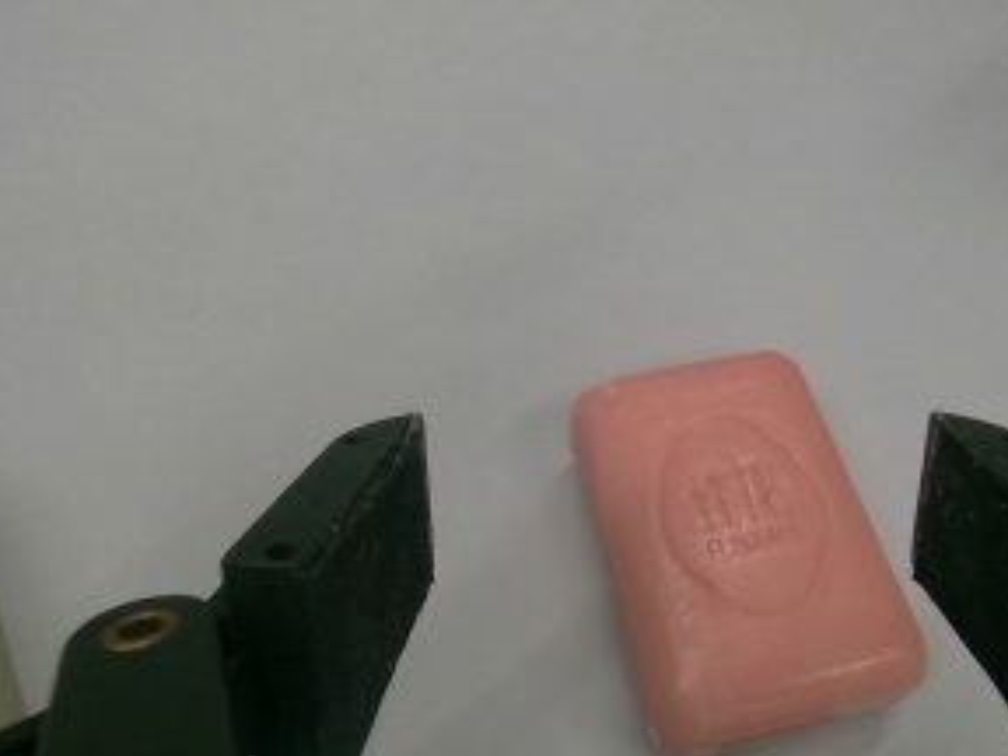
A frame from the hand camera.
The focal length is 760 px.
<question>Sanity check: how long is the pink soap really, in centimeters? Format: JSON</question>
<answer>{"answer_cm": 7.4}</answer>
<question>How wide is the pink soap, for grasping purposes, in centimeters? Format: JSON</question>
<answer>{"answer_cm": 5.1}</answer>
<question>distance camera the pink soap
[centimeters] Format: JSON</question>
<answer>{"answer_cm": 13.7}</answer>
